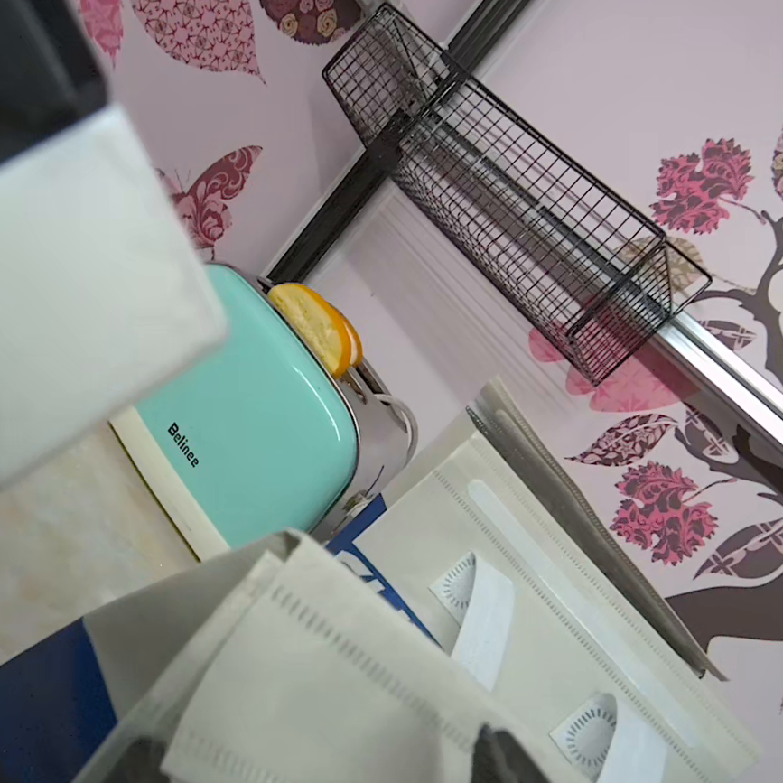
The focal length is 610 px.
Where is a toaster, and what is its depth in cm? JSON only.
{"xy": [265, 444], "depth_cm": 51.3}
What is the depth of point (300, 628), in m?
0.099
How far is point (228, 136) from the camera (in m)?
0.650
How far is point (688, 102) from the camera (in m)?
0.584
